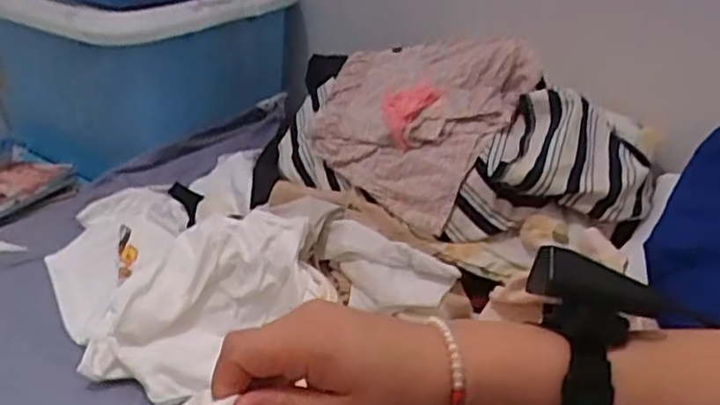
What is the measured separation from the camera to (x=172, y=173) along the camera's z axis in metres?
1.183

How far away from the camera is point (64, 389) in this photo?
2.386 feet

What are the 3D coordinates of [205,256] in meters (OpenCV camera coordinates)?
(-0.174, 0.061, 0.772)

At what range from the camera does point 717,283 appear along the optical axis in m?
0.599

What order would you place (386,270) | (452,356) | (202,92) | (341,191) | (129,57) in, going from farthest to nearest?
(202,92)
(129,57)
(341,191)
(386,270)
(452,356)

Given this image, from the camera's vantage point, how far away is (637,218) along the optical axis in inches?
33.23

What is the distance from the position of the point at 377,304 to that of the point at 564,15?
0.438m

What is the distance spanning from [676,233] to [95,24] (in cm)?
90.0

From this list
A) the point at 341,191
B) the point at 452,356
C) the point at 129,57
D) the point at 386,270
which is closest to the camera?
the point at 452,356

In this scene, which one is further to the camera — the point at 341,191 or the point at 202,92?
the point at 202,92

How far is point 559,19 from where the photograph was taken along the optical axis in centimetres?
89.0

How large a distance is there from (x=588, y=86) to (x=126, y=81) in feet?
2.534

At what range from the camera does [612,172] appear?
32.77 inches

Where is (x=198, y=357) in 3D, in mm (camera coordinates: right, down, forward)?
(-175, 168, 743)

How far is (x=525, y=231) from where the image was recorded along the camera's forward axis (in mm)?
833

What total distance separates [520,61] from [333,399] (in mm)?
712

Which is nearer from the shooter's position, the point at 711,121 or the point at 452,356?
the point at 452,356

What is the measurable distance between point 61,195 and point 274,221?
50.1cm

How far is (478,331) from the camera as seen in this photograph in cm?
39.2

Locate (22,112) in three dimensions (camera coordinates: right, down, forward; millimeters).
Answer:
(-702, -188, 1425)

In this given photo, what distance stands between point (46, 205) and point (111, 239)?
7.82 inches

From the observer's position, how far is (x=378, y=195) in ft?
3.005

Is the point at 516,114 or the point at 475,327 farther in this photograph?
the point at 516,114
